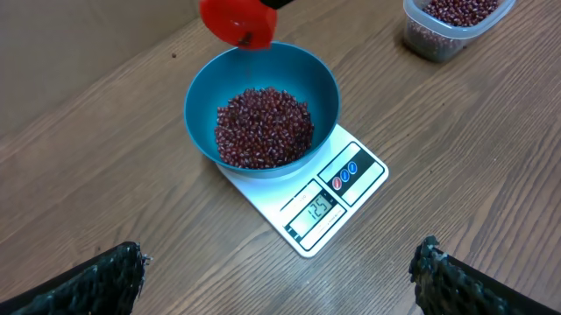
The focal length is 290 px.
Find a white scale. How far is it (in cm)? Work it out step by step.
Location: (307, 200)
Endpoints: (262, 214), (345, 131)
Apparent span = sqrt((345 - 262)^2 + (214 - 131)^2) = 117 px
Actual span ≈ 14.9 cm
Distance from the camera = focal length * actual span / apparent span = 290 * 14.9 / 117 = 36.9 cm
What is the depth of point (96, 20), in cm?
41.3
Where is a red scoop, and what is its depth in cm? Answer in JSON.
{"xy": [240, 20], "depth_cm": 23.2}
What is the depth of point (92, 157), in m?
0.403
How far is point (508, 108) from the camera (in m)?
0.397
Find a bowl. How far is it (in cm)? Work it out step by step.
Location: (281, 66)
Endpoints: (202, 67), (320, 146)
Apparent span = sqrt((320 - 202)^2 + (146 - 67)^2) = 142 px
Actual span ≈ 16.2 cm
Distance from the camera = focal length * actual span / apparent span = 290 * 16.2 / 142 = 33.1 cm
